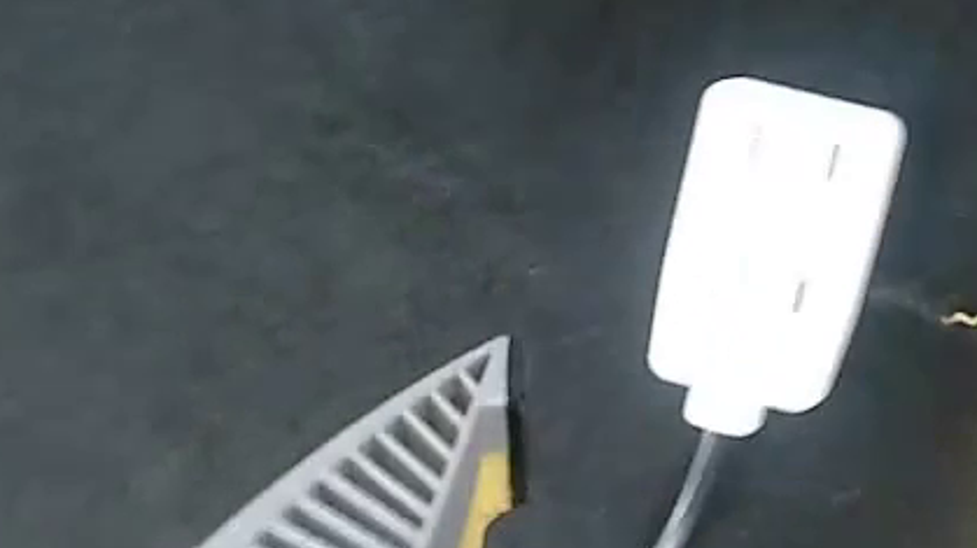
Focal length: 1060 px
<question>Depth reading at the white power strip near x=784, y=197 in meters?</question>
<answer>Looking through the camera, the white power strip near x=784, y=197 is about 0.165 meters away.</answer>
